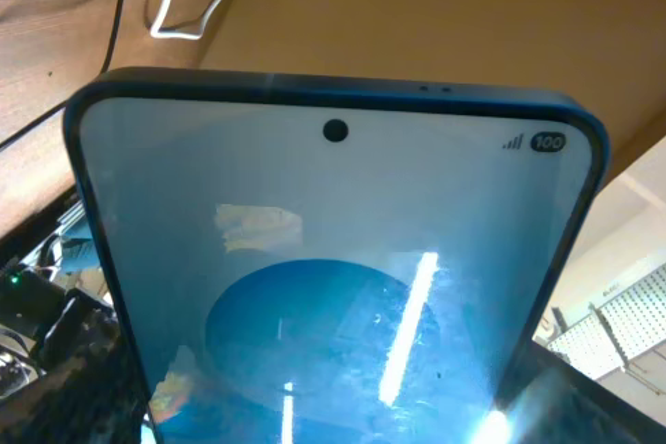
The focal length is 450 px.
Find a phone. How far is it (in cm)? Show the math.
Position in the image: (336, 217)
Opposite edges: (99, 254), (563, 260)
Size in the image = sqrt((563 - 99)**2 + (260 - 254)**2) = 464 px
Real size ~ 8.1 cm
Depth = focal length * real size / size in the image = 450 * 8.1 / 464 = 7.9 cm
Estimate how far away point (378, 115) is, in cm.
6.5
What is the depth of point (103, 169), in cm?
7.0
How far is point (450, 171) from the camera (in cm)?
6.8
